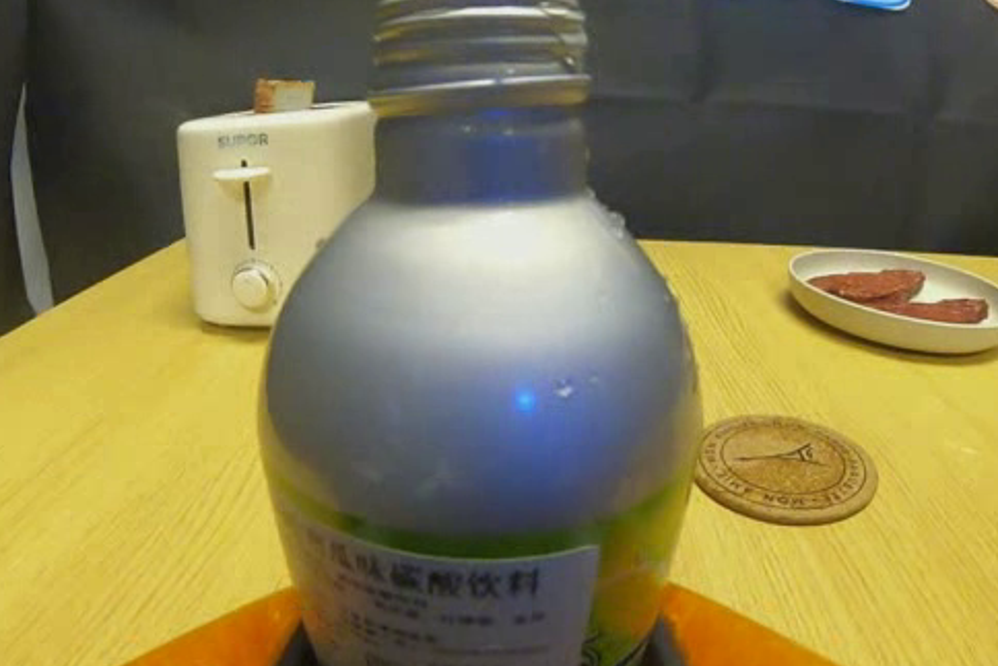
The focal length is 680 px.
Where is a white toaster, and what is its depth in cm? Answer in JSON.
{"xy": [277, 165], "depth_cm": 36.9}
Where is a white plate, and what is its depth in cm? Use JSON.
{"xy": [873, 324], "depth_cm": 38.8}
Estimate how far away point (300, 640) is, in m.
0.113
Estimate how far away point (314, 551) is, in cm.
8.6
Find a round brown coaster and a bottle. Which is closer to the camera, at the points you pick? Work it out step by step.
Round brown coaster: at (782, 469), depth ≈ 25.4 cm
Bottle: at (479, 407), depth ≈ 7.3 cm
Comparison: 7.3 < 25.4
Answer: bottle
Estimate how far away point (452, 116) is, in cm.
7.8
